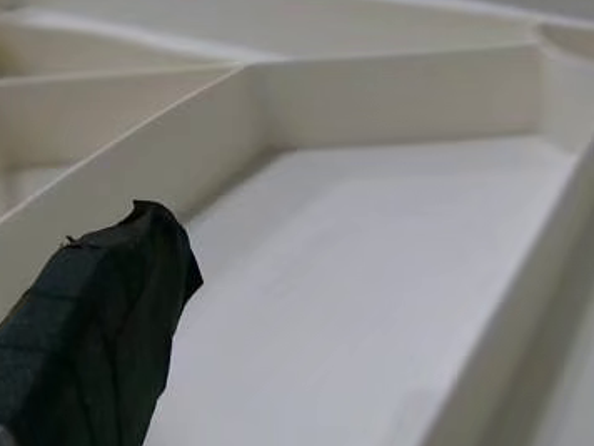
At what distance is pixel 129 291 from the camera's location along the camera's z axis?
0.083m

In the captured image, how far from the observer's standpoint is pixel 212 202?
0.779ft

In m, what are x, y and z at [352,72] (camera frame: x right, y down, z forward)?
(0.021, -0.054, 0.247)

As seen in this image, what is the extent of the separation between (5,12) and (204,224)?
27.5cm

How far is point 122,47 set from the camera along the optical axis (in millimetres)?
327

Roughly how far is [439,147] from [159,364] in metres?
0.170

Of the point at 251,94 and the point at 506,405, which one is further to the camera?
the point at 251,94

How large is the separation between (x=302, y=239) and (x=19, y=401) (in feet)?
0.509

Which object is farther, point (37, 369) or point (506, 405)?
point (506, 405)

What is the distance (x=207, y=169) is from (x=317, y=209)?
0.044m

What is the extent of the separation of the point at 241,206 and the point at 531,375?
0.115 meters

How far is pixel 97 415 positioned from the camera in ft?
0.250

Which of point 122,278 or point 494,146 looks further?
point 494,146

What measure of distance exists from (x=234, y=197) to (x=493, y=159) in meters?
0.091

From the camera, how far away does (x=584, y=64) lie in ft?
0.725

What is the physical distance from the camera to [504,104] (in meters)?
0.235

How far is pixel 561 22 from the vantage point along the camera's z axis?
23.8 cm

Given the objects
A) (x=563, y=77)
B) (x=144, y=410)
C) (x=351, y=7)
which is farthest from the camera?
(x=351, y=7)

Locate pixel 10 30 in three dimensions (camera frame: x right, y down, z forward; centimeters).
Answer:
(-13.7, -9.3, 33.9)

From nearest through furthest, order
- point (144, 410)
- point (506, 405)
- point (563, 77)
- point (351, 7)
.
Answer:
point (144, 410), point (506, 405), point (563, 77), point (351, 7)

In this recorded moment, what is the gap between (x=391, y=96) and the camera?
0.247 meters

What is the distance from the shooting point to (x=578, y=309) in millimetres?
165

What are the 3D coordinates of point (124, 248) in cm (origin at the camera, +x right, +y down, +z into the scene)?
(-2.0, 0.3, 8.2)
